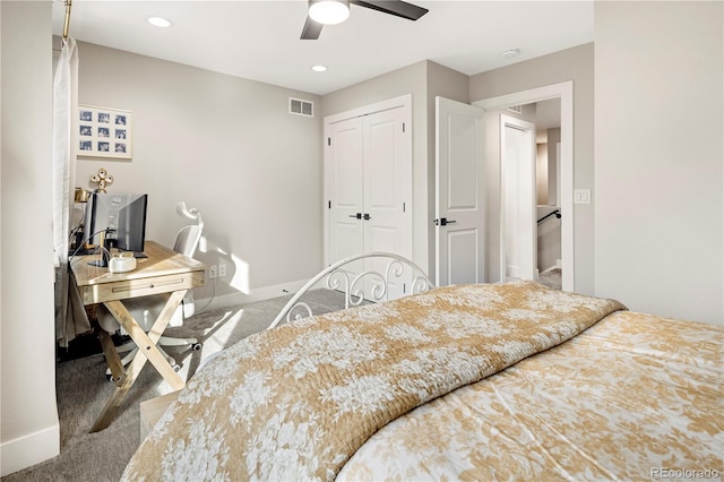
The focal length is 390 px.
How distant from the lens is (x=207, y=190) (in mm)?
3945

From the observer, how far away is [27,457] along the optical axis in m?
1.66

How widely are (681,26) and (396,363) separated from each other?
7.60 ft

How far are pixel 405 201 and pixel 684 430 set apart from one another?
10.7ft

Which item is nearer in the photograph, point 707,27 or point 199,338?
point 707,27

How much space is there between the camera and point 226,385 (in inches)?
38.9

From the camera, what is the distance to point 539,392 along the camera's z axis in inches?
34.9

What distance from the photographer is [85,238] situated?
2604 millimetres

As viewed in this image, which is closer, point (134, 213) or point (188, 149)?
point (134, 213)

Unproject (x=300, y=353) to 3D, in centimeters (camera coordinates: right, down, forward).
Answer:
(-16, 30, 103)

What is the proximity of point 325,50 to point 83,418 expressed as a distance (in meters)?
3.14

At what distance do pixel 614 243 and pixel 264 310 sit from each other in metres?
3.08

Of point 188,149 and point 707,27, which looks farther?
point 188,149

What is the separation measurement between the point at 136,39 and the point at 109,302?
2.30 meters

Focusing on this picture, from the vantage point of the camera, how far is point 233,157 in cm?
414

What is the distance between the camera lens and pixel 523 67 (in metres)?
3.67

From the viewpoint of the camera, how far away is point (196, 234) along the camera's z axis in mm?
2996

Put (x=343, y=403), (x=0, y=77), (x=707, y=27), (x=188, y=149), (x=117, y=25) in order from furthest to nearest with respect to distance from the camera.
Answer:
(x=188, y=149) > (x=117, y=25) > (x=707, y=27) > (x=0, y=77) > (x=343, y=403)

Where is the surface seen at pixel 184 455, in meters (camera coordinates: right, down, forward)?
(-0.42, 0.51, 0.93)

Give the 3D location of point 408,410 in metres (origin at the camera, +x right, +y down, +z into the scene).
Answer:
(0.10, 0.34, 0.80)

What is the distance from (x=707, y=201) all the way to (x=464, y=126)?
87.9 inches

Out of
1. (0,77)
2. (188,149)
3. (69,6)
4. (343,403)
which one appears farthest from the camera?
(188,149)

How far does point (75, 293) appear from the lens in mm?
2289
